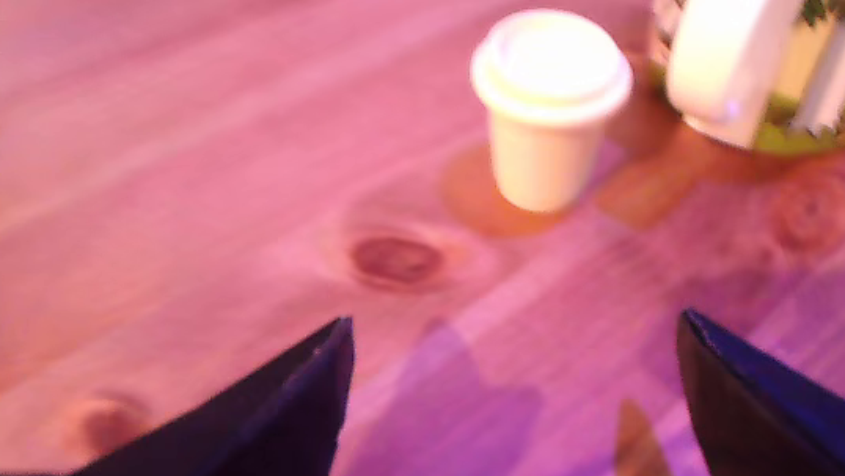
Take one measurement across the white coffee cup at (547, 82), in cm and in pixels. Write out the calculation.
Actual size ≈ 4.6 cm
Opposite edges: (497, 184), (580, 16)
Apparent size = sqrt((580 - 497)^2 + (184 - 16)^2) = 187 px
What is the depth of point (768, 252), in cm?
17.8
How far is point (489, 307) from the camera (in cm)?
16.6
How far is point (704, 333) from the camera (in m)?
0.119
